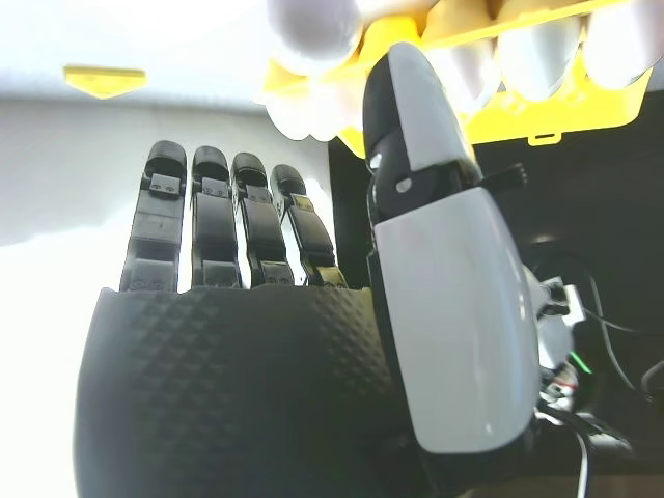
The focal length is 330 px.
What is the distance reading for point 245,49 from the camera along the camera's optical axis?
241mm

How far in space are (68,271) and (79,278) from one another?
12 mm

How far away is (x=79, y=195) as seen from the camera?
33.3 centimetres

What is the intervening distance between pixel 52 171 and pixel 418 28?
1.181 feet

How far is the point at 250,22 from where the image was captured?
200 millimetres

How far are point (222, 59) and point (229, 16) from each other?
0.075 metres

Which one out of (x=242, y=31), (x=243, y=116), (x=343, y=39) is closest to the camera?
(x=343, y=39)

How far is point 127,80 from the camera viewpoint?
250 mm

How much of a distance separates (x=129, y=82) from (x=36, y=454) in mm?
361

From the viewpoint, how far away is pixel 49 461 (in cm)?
31.1

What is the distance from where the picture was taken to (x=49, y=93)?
0.287 meters

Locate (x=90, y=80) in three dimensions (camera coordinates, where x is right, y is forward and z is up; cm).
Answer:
(-18.3, 23.6, 13.3)

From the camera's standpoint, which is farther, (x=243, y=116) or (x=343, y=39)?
(x=243, y=116)

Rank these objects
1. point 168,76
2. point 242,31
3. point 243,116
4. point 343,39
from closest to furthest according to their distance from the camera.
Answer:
1. point 343,39
2. point 242,31
3. point 168,76
4. point 243,116

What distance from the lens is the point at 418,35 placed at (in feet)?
0.683

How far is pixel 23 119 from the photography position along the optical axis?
0.979ft

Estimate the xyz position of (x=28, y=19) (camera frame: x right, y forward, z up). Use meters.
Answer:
(-0.168, 0.169, 0.131)

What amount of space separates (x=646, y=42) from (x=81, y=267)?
473 mm

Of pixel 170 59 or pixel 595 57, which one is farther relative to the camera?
pixel 170 59

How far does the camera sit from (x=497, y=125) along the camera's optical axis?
1.014 feet

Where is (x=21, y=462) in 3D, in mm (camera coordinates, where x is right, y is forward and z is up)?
(-302, 297, -196)

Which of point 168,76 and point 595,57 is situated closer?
point 595,57

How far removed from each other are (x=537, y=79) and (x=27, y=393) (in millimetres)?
488
